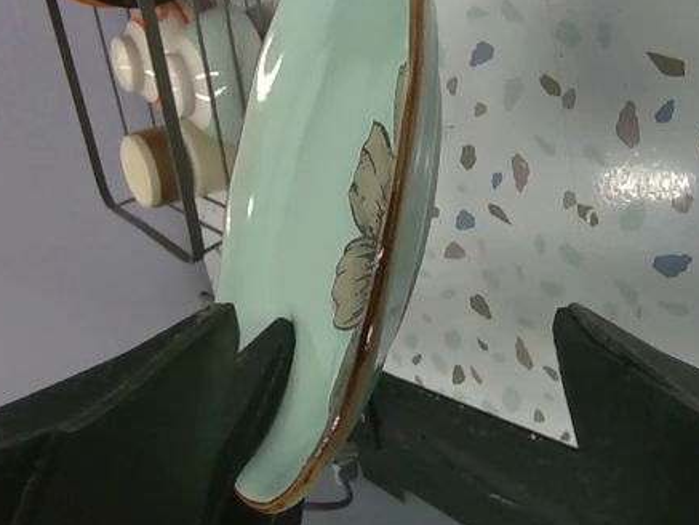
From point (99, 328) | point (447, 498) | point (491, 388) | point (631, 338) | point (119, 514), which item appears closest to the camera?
point (119, 514)

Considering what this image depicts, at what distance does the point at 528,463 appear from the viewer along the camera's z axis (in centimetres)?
40.7

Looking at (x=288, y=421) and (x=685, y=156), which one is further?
(x=685, y=156)

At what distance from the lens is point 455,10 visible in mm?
335

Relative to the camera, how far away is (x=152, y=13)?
15.86 inches

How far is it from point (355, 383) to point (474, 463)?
353mm

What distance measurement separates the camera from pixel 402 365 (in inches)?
19.89

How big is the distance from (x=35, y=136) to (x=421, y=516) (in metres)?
0.591

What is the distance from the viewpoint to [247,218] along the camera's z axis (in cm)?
25.5

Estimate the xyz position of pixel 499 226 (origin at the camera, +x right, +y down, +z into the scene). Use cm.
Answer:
(8.8, -2.1, 36.3)

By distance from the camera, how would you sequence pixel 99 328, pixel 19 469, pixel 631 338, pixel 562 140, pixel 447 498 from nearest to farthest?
1. pixel 19 469
2. pixel 631 338
3. pixel 562 140
4. pixel 447 498
5. pixel 99 328

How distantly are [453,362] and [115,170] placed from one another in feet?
1.498

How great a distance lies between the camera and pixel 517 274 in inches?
14.32

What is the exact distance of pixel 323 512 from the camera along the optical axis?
0.732 meters

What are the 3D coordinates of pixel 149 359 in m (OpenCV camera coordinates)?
(-0.032, 0.016, 0.105)

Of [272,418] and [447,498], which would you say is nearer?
[272,418]

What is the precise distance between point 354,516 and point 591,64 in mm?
553

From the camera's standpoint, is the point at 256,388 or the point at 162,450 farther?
the point at 256,388

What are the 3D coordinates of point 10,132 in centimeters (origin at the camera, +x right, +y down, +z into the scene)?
(-38.1, -14.8, 73.0)

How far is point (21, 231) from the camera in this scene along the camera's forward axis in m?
0.749

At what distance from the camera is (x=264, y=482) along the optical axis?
0.185 m

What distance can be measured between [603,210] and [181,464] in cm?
25.0

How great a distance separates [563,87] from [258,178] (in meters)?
0.155
